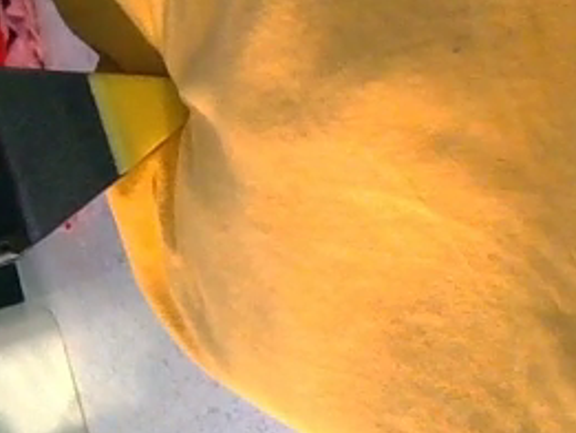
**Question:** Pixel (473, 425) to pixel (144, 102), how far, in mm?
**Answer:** 155 millimetres or so.

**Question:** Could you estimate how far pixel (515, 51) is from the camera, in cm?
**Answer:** I'd say 13.9 centimetres.

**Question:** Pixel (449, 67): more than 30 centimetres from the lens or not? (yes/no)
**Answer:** No.

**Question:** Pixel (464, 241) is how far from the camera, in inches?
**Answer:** The depth is 6.5 inches.

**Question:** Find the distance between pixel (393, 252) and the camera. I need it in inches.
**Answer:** Maybe 7.2 inches.

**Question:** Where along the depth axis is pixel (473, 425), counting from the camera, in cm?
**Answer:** Looks like 18.2 centimetres.

